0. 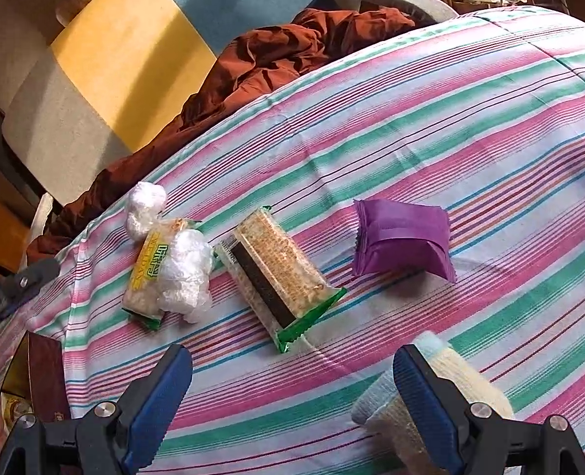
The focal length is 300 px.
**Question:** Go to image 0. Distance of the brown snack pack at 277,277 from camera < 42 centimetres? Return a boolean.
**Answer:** True

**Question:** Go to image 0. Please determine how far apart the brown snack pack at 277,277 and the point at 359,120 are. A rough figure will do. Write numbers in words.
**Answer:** Seventeen centimetres

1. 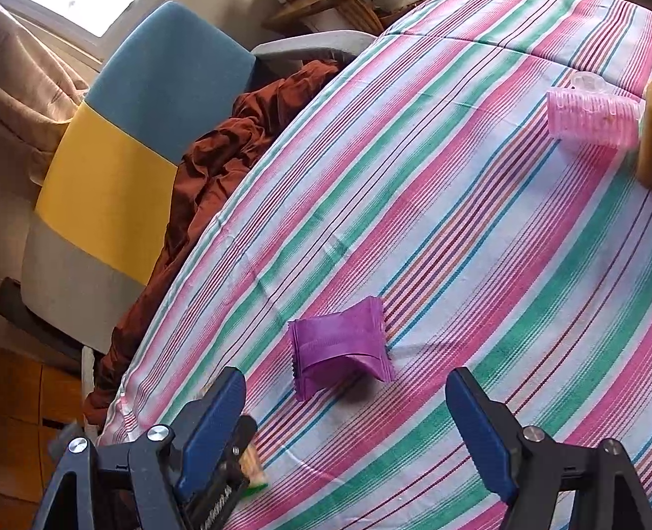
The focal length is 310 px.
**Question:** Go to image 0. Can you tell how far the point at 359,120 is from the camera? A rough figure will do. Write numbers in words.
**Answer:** Twenty-six centimetres

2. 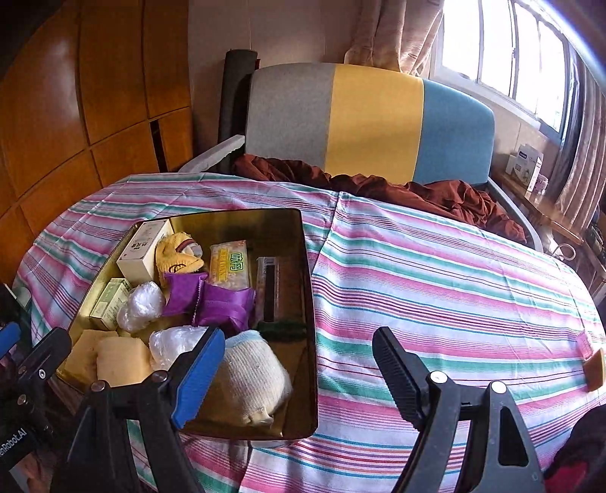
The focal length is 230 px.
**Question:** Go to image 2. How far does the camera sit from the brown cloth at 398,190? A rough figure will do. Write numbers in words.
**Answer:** Forty-six centimetres

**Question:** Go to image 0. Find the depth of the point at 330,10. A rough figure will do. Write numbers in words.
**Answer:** Sixty-seven centimetres

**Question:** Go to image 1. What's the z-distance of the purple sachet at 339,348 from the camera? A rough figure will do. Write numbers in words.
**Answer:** Sixteen centimetres

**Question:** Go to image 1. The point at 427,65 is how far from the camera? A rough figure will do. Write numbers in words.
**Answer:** Twenty-six centimetres

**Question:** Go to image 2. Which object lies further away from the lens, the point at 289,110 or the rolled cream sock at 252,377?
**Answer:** The point at 289,110

